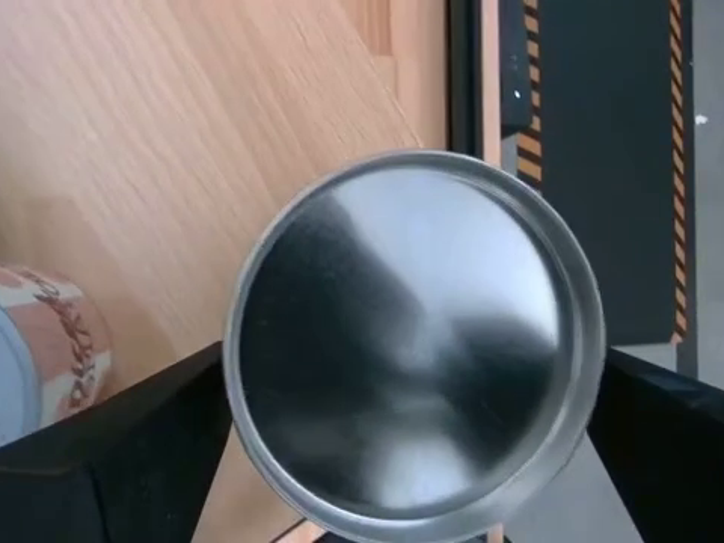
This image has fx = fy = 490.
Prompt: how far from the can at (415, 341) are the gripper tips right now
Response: Around 1.6 cm.

